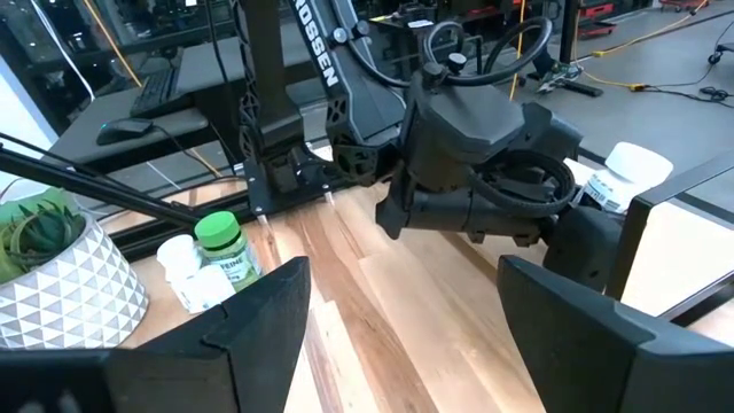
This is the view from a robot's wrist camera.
what depth is the surface at (231, 192) at
659mm
Depth to the surface at (350, 21), please.
314mm
What's the distance between the surface at (395, 210) and the surface at (178, 109)?
813mm
Which of the surface at (395, 210) or the surface at (341, 326) is the shorter distance from the camera?
the surface at (395, 210)
Would you say the surface at (178, 109) or the surface at (179, 39) is farther from the camera?
the surface at (179, 39)
The surface at (179, 39) is how far from the surface at (715, 123)?
3809mm
